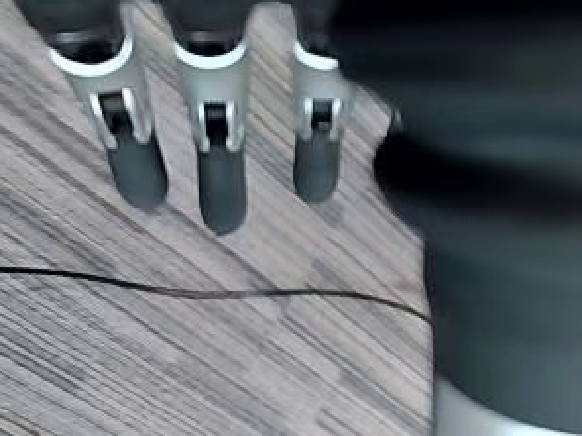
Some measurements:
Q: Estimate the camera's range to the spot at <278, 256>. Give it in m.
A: Approx. 0.690 meters
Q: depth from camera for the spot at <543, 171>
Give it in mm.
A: Approx. 60 millimeters
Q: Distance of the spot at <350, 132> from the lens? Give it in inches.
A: Approx. 29.3 inches
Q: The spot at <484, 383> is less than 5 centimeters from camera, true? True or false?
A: False
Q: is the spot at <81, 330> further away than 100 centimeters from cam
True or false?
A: False
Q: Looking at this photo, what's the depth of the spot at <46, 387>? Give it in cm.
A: Approx. 57.2 centimeters
